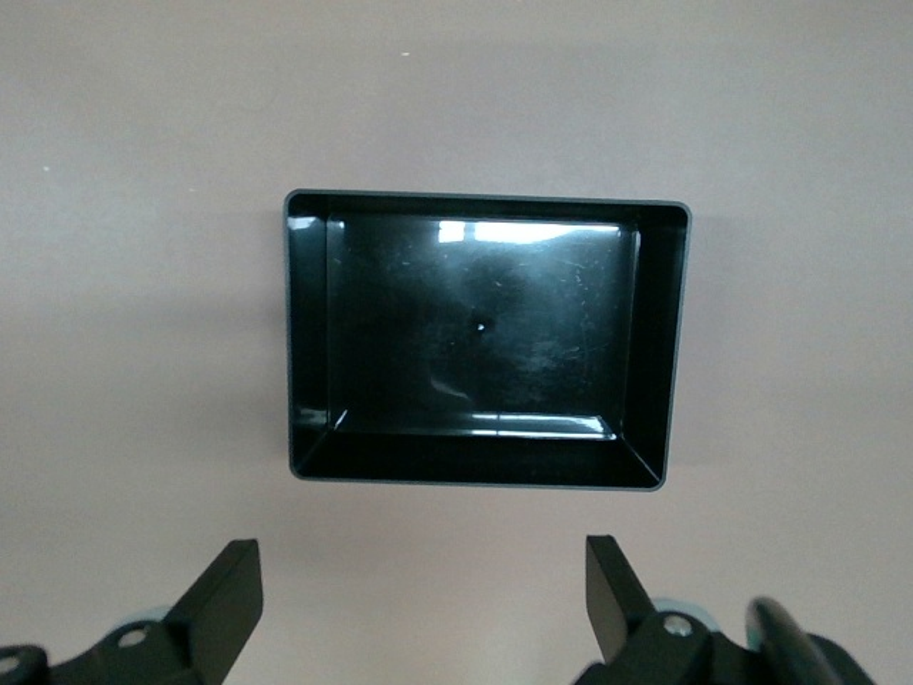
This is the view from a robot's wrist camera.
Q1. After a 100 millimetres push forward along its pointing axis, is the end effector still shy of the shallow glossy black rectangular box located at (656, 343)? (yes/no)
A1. Yes.

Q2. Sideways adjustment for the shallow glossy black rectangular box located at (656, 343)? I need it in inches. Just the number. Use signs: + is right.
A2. +7.4

